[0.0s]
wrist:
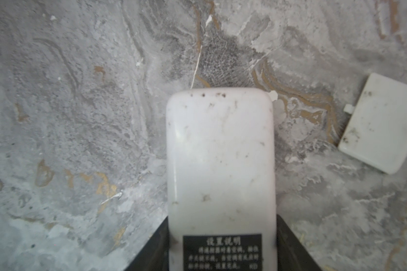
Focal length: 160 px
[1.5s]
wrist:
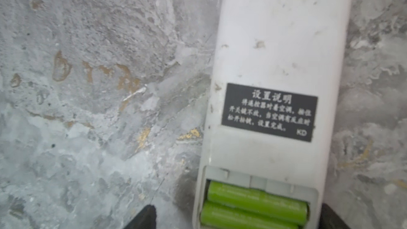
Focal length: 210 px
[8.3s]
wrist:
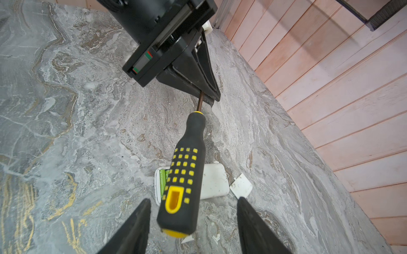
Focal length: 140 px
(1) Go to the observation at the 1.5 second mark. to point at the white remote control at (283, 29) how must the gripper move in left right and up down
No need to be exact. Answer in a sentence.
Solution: The planar move that aligns the end effector with the white remote control at (283, 29) is 2 centimeters right and 7 centimeters up.
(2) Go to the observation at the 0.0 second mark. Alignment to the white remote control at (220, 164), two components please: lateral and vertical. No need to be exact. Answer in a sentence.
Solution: To aim the arm at the white remote control at (220, 164), jog it 0 centimeters right and 4 centimeters up.
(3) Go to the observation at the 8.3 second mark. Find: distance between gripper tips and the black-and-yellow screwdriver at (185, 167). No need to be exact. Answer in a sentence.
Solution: Measured at the fingertips, my distance to the black-and-yellow screwdriver at (185, 167) is 2 centimeters.
